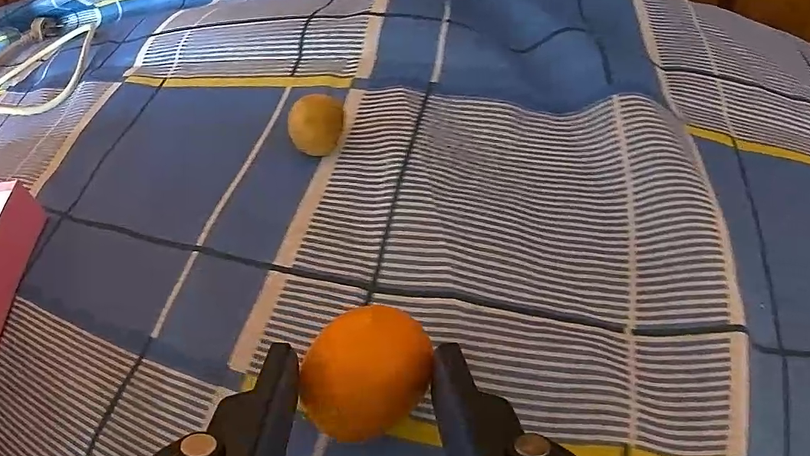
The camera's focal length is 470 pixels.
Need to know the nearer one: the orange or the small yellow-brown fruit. the orange
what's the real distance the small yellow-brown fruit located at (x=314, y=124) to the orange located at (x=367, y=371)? 12.2cm
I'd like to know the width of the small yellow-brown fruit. 2.6cm
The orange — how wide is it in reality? 3.2cm
